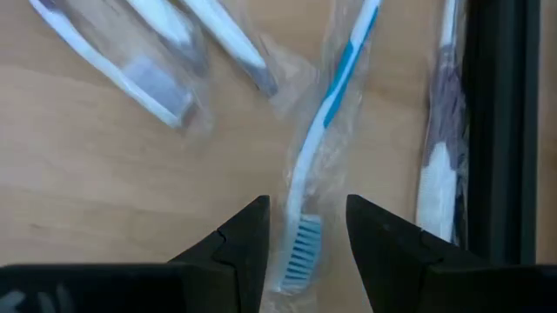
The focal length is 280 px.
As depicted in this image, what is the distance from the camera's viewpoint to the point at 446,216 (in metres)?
0.119

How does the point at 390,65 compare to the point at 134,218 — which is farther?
the point at 390,65

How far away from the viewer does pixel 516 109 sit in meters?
0.122

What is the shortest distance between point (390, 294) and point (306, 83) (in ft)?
0.297

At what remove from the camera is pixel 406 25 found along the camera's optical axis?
5.46 inches

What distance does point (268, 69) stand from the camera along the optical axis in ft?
0.404

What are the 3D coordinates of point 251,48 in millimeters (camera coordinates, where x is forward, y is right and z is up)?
(121, -13, 47)

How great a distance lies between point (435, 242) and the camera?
0.219ft

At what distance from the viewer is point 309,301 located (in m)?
0.114

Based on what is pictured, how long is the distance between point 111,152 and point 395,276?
4.40 inches

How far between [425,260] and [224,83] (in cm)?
10.1

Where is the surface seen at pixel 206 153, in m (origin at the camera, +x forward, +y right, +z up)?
(0.118, -0.031, 0.002)

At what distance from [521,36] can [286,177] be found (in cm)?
12.5

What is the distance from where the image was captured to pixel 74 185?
11.1cm

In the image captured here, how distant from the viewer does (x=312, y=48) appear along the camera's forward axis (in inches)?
5.16

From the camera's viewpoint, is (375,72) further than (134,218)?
Yes
